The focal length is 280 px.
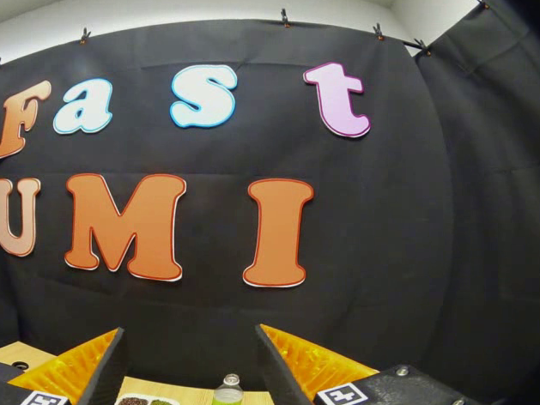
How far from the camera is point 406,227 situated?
715 millimetres

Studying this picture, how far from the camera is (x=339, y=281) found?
0.684 meters

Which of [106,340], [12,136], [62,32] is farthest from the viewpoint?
[62,32]

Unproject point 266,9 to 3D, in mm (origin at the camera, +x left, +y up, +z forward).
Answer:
(-65, 821, 804)

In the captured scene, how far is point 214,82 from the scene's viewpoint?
703 mm

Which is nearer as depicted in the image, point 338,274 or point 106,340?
point 106,340

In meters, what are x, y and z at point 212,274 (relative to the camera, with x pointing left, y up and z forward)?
(0.137, -0.203, 0.653)

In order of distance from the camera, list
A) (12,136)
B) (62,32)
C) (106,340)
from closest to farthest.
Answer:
1. (106,340)
2. (12,136)
3. (62,32)

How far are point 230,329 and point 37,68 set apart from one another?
47.31 inches

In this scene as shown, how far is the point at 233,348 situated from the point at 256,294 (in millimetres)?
188

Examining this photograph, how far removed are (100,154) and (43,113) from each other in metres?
0.316

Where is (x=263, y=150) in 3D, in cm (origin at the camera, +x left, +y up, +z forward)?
(1.1, 15.0, 69.8)

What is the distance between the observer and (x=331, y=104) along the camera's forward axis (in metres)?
0.739

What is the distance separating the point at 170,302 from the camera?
635mm

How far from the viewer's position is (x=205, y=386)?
2.022 feet

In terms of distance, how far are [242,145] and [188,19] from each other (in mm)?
618

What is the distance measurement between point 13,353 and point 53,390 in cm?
94.4

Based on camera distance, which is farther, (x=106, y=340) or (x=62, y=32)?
(x=62, y=32)

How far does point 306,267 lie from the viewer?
67.9 centimetres

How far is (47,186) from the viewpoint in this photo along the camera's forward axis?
61.5 centimetres

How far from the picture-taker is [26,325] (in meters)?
0.570

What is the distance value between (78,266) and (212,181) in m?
0.468

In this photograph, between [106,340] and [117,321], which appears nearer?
[106,340]
